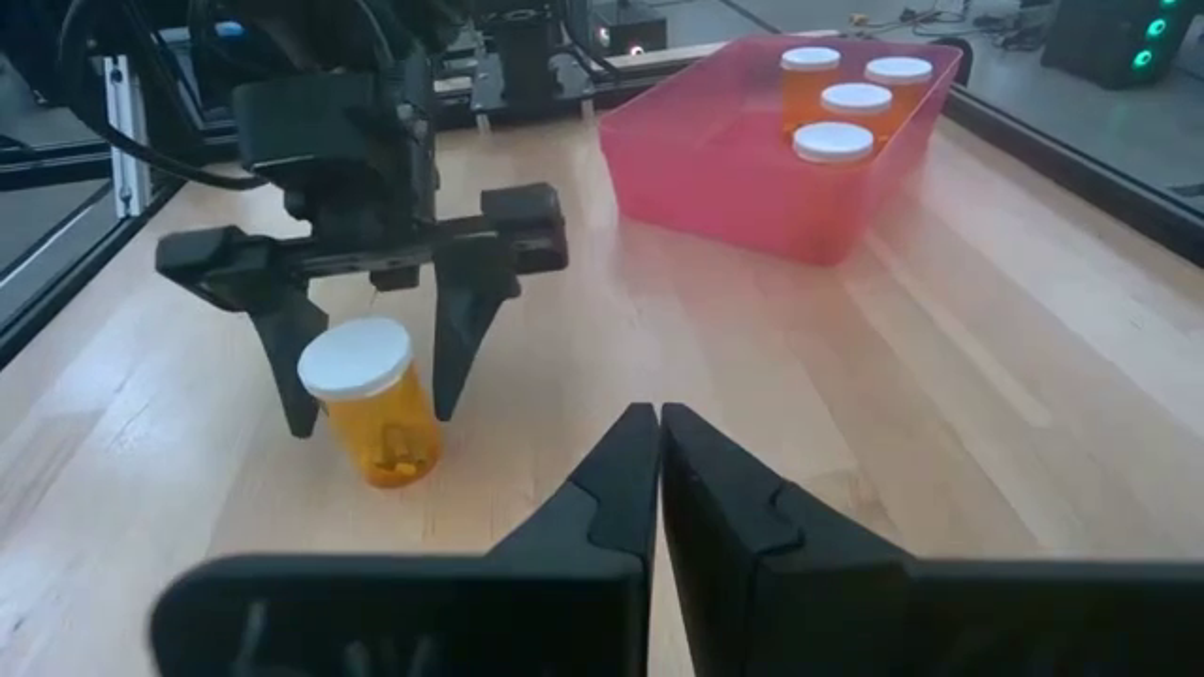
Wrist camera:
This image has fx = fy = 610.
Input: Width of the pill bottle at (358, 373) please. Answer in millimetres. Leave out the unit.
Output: 39
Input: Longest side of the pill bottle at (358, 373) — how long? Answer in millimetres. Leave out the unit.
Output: 76
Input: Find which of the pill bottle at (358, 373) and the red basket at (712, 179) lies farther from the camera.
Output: red basket
